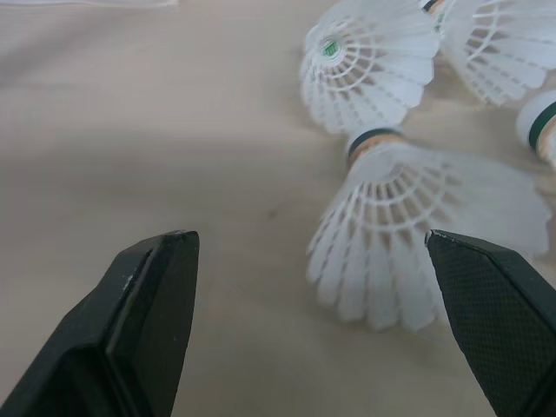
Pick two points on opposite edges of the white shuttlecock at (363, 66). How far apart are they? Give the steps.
Real size ≈ 6.9 cm
Edge pixels: (301, 66), (433, 66)
Size in pixels = 433 - 301 = 132 px
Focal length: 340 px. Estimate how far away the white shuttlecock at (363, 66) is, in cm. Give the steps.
Distance from the camera = focal length × real size / size in pixels = 340 × 6.9 / 132 = 17.8 cm
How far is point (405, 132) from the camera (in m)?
0.173
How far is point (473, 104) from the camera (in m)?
0.178
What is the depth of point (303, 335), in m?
0.108
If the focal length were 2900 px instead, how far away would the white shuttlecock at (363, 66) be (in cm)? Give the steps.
Distance from the camera = focal length × real size / size in pixels = 2900 × 6.9 / 132 = 151.6 cm
